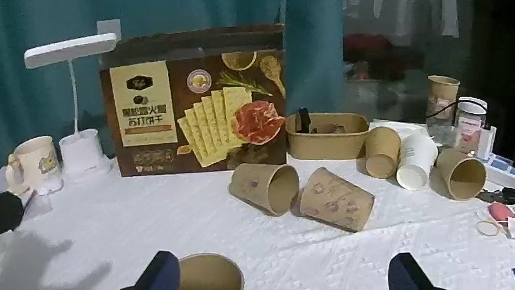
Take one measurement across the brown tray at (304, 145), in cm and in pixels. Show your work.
True span ≈ 15.1 cm
Edges: (287, 136), (366, 136)
Apparent span = 366 − 287 = 79 px
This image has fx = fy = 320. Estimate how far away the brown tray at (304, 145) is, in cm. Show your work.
Distance from the camera = focal length × true span / apparent span = 320 × 15.1 / 79 = 61.2 cm
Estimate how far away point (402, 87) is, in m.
1.248
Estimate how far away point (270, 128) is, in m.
0.566
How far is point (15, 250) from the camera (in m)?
0.364
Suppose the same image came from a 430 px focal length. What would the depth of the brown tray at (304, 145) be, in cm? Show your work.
Distance from the camera = focal length × true span / apparent span = 430 × 15.1 / 79 = 82.2 cm
